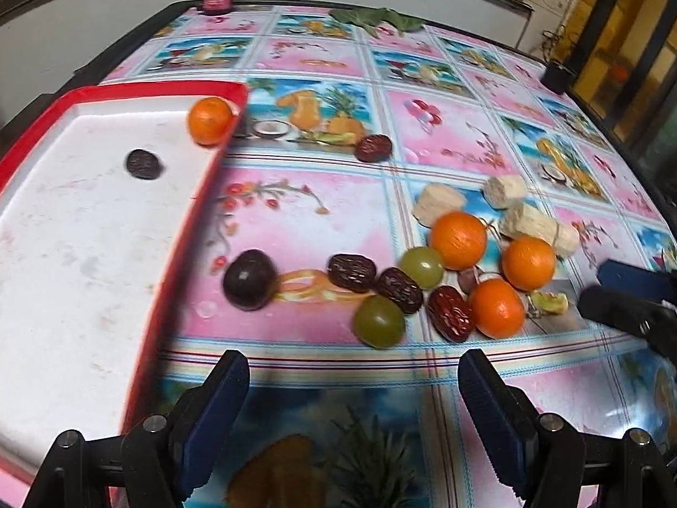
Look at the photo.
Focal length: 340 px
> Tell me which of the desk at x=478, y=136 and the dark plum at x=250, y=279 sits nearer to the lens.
the dark plum
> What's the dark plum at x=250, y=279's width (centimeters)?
2.9 centimeters
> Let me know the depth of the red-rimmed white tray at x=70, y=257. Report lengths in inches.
5.9 inches
